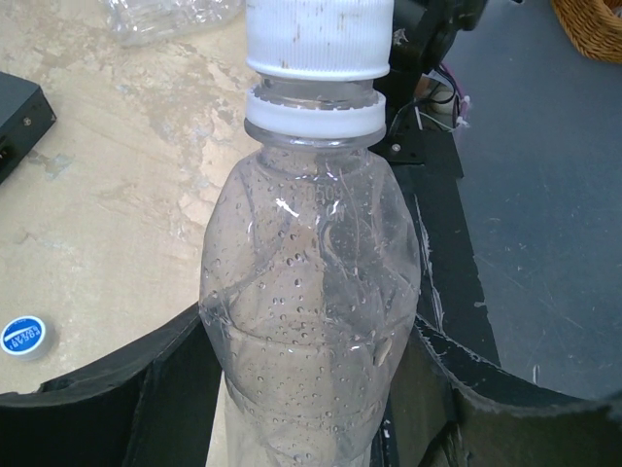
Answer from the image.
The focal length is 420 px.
From the lens, pixel (490, 128) is about 503 millimeters away.
The estimated depth of pixel (618, 218) from the camera is 466 millimeters.
Of the two, pixel (234, 79) and pixel (534, 76), the one nearest the camera is pixel (234, 79).
Between pixel (534, 76) and pixel (510, 92), the distance is 62 millimeters.
From the look of it, pixel (464, 207) is 438 millimeters from the camera.
In camera coordinates, pixel (510, 92) has a depth of 543 millimeters.
Along the camera's viewing axis, pixel (303, 23) is 77 millimeters out.
Measured in 3D, the distance from pixel (618, 218) to pixel (303, 23) is 528 millimeters.
